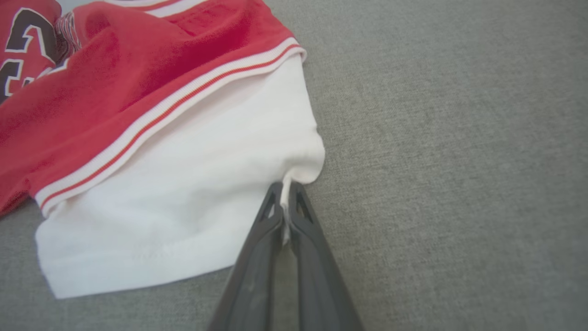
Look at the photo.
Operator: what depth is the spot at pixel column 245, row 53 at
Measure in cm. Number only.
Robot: 13.4
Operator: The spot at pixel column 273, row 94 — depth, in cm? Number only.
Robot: 12.2
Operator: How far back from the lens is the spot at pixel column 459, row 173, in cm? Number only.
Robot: 9.0
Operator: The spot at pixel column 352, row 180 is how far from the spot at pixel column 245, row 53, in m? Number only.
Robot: 0.098
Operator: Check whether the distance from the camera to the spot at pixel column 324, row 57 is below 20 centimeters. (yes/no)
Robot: Yes.
